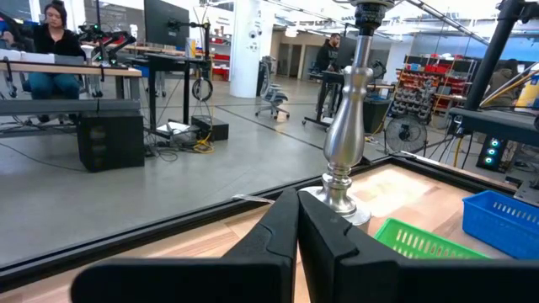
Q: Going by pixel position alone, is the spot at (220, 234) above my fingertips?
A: No
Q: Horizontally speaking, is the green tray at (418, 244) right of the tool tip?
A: Yes
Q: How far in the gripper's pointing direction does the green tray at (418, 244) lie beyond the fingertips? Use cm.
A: About 19.7 centimetres
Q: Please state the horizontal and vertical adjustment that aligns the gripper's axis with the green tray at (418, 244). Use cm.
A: Right 18.1 centimetres / down 17.7 centimetres
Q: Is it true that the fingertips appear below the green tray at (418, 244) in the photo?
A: No
